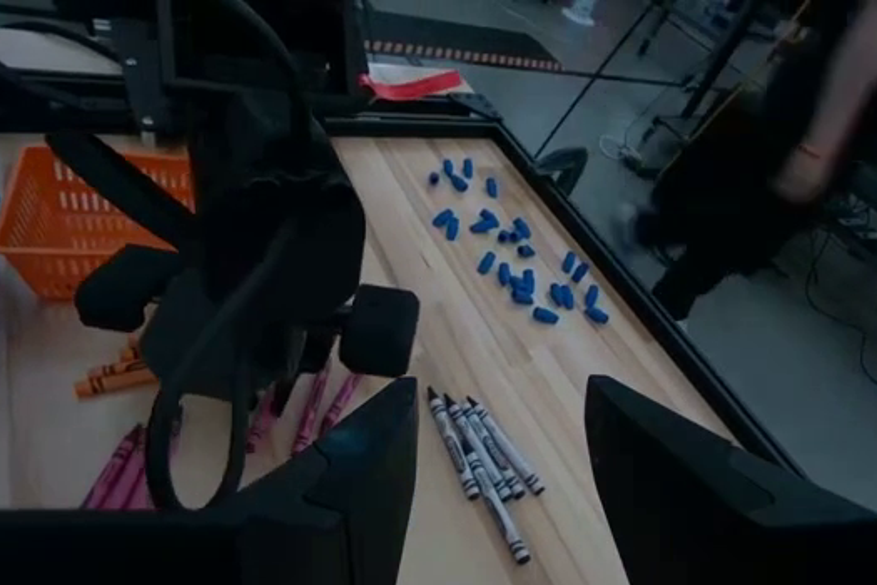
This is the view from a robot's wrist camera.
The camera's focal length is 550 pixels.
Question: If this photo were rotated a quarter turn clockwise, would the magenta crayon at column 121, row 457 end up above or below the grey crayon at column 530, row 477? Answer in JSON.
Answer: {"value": "above"}

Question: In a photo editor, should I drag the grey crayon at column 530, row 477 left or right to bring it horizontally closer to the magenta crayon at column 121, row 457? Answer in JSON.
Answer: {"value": "left"}

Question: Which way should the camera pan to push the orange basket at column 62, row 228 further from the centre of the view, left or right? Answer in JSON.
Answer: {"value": "right"}

